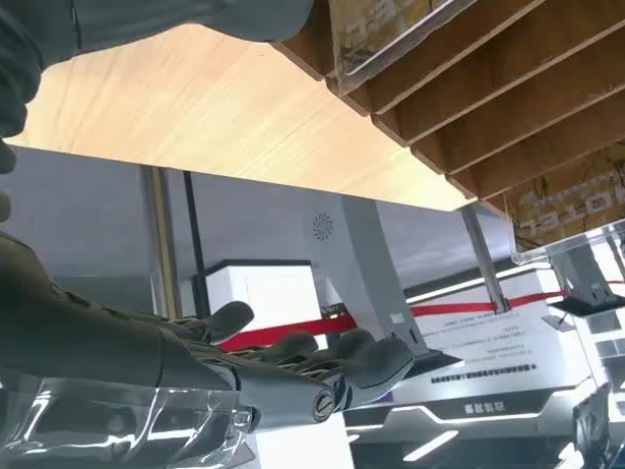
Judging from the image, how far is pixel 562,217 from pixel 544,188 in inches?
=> about 0.7 in
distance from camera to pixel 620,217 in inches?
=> about 6.5 in
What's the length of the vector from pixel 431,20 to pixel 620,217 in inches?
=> about 4.5 in
